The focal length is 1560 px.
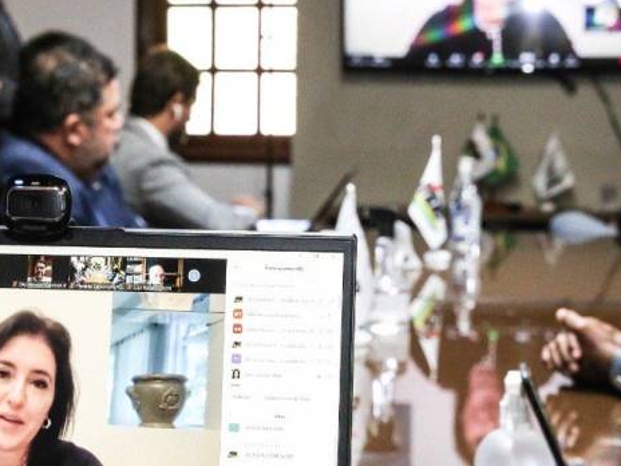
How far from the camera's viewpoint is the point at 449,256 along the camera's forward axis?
4.13 meters

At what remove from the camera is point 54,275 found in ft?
3.79

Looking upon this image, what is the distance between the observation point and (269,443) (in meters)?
1.14

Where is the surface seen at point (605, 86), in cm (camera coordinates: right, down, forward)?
(126, -63, 678)

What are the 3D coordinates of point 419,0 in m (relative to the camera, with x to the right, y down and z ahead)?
(0.47, -1.00, 6.78)

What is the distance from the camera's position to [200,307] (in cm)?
115

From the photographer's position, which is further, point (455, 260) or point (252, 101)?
point (252, 101)

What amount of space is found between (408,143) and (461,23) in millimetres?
565

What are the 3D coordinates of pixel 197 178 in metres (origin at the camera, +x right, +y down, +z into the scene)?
(-0.60, -0.29, 8.25)

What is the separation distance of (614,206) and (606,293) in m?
3.36

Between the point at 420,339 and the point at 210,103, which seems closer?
the point at 420,339

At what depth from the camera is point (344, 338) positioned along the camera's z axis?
115cm

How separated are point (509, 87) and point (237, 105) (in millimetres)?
1931

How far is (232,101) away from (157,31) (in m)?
0.54

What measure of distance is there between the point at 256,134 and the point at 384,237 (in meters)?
4.69

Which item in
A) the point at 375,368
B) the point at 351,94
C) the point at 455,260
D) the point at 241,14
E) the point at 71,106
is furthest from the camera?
the point at 241,14

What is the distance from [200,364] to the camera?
44.9 inches

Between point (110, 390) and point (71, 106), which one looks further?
point (71, 106)

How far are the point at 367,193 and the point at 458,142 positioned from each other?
1.48 ft

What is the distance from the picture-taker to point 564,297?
11.1 ft

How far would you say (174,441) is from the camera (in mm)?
1132

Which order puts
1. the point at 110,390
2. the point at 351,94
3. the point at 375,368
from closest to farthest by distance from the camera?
the point at 110,390, the point at 375,368, the point at 351,94

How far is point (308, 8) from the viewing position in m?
6.85
